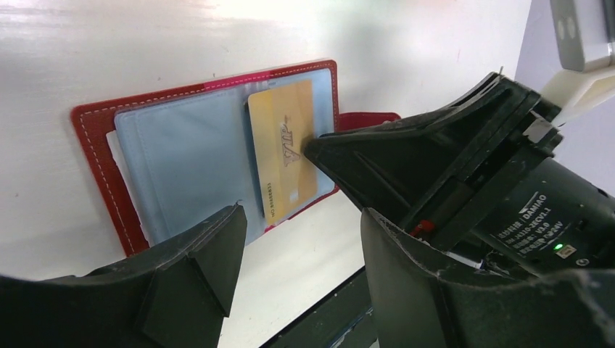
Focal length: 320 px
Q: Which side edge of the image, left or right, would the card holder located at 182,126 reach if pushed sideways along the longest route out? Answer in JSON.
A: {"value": "right"}
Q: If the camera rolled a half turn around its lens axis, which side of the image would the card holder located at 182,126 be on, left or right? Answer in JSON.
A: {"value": "right"}
